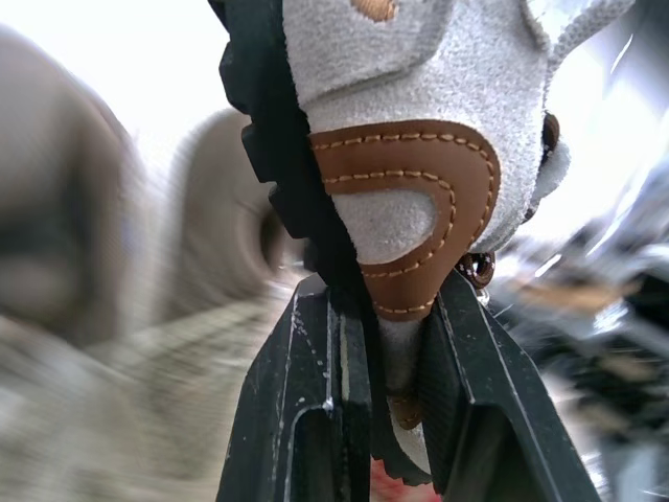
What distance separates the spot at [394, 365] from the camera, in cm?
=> 7.6
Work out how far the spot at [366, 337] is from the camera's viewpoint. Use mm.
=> 77
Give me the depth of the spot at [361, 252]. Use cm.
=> 6.6
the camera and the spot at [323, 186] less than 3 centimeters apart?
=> no
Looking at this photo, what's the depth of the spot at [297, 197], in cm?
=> 6.9
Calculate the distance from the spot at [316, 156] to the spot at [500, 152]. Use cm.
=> 2.7
